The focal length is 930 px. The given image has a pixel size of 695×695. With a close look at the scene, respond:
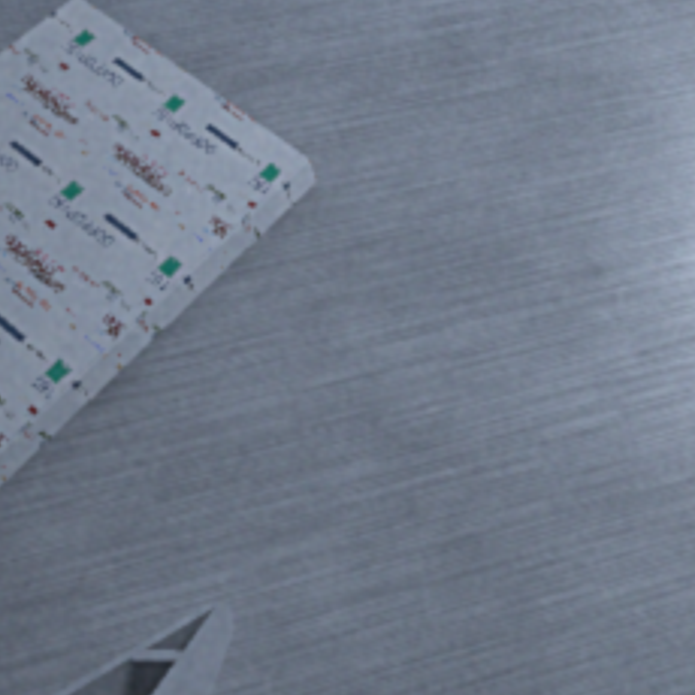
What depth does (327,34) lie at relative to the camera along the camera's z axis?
398 millimetres

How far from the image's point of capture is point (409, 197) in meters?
0.362

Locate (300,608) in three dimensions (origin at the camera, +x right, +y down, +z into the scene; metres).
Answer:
(-0.013, 0.083, 0.308)

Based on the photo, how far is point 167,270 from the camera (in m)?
0.346

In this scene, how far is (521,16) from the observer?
389 millimetres

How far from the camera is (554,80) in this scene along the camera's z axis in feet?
1.228

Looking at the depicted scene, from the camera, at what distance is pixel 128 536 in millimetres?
326

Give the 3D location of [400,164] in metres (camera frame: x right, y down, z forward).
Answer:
(0.022, -0.072, 0.368)

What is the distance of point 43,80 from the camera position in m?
0.387

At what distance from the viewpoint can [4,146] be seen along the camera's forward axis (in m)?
0.376

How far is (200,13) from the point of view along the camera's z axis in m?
0.411

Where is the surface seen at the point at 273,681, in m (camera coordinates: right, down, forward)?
(-0.021, 0.103, 0.301)
